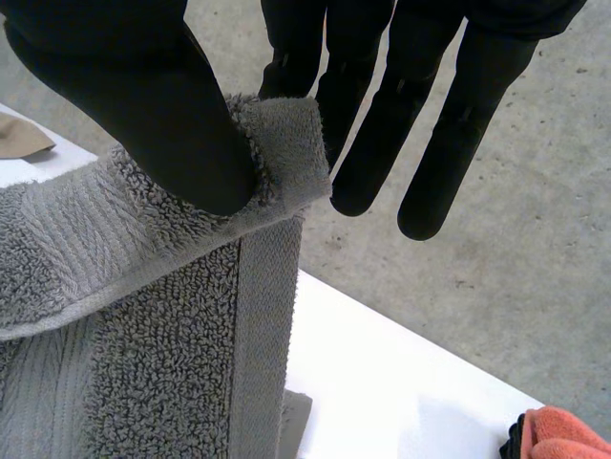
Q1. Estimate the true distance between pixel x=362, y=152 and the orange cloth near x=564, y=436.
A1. I'd say 0.331 metres.

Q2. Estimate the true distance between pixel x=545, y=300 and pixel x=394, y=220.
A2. I'd say 0.254 metres.

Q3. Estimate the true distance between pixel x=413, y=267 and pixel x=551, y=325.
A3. I'd say 0.220 metres.

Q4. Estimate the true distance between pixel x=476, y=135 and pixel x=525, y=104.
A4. I'd say 0.507 metres.

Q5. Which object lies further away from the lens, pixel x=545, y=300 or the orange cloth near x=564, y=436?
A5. Pixel x=545, y=300 is deeper.

